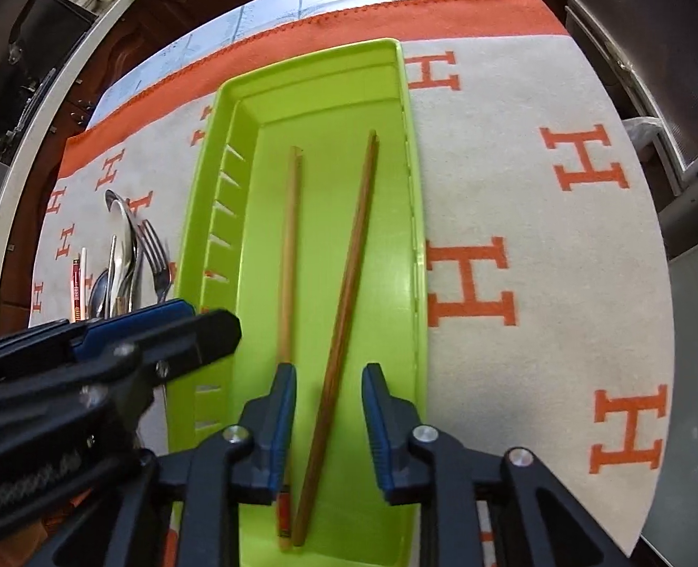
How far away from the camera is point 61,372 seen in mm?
61

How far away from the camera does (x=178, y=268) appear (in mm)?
141

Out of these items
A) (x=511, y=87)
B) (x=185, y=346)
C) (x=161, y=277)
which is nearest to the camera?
(x=185, y=346)

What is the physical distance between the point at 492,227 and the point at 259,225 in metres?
0.129

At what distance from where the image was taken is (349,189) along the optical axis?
0.564 ft

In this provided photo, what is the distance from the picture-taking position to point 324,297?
16.3cm

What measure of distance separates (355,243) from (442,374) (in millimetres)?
77

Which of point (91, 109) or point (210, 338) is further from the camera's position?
point (91, 109)

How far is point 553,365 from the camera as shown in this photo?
125mm

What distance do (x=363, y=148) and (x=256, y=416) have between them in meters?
0.152

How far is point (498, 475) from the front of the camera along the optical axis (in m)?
0.063

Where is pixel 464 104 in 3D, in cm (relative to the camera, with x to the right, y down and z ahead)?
(7.2, -10.9, 16.6)

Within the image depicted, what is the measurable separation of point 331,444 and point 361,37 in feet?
0.933

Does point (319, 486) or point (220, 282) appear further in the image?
point (220, 282)

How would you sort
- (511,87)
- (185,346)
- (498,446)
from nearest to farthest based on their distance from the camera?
1. (185,346)
2. (498,446)
3. (511,87)

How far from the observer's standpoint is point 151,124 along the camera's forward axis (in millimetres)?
263

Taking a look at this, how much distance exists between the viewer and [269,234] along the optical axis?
0.592 feet

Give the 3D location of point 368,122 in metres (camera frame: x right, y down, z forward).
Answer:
(0.013, -0.098, 0.179)

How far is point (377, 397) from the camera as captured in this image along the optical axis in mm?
97

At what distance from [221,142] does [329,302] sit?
0.113m

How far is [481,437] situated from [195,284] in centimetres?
15.7

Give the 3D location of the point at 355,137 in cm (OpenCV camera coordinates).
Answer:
(0.5, -8.7, 17.9)

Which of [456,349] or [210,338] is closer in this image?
[210,338]
